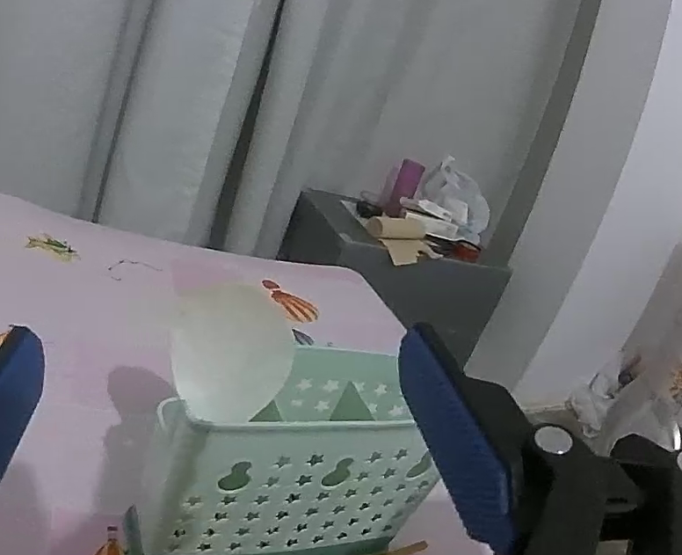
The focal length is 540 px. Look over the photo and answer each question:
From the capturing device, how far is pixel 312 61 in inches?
42.82

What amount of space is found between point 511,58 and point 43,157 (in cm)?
129.3

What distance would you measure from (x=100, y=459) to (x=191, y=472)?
5.52 inches

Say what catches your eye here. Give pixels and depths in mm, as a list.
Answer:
- green basket (290, 479): 261 mm
- white rice paddle (234, 359): 274 mm

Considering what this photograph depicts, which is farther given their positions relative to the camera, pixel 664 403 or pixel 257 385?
pixel 664 403

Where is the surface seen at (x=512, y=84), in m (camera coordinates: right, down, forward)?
(0.543, -0.553, 1.509)

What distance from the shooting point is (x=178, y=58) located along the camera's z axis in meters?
0.930

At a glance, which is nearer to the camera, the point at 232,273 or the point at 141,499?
the point at 141,499

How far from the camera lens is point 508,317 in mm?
1599

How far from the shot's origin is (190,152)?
1020mm

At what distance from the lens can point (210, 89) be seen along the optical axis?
983 mm

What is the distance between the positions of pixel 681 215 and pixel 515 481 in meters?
1.822

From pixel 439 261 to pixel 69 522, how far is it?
43.01 inches

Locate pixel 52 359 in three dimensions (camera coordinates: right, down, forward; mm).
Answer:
(-230, 74, 391)

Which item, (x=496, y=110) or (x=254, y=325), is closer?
(x=254, y=325)

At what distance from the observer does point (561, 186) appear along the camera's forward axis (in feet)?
4.885

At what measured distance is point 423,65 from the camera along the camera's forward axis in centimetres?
136.0

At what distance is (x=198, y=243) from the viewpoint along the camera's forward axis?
118.2 cm
